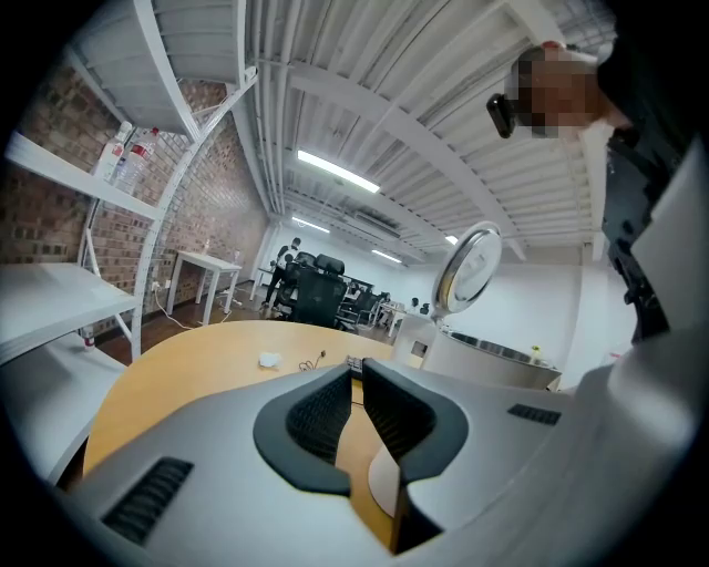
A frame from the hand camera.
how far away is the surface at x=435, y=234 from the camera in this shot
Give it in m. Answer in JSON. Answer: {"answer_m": 3.60}
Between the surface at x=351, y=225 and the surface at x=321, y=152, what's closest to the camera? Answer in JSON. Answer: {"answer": "surface at x=321, y=152"}
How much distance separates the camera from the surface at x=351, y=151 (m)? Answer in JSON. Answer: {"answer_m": 2.12}
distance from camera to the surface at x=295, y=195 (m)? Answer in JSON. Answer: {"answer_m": 3.79}
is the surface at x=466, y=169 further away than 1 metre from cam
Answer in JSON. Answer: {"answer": true}
